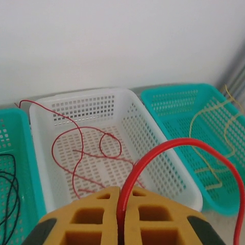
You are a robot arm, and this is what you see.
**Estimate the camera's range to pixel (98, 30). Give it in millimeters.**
Roughly 479 mm from the viewpoint.

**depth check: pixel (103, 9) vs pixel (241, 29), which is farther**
I think pixel (241, 29).

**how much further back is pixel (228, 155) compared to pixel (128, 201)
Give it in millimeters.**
Pixel (228, 155) sits 498 mm further back.

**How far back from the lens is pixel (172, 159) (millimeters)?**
416 mm, roughly.

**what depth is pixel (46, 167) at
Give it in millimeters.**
It's about 357 mm away.

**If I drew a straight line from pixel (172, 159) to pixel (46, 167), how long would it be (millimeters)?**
About 250 mm apart.

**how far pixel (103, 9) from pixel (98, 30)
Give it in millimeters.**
About 49 mm apart.

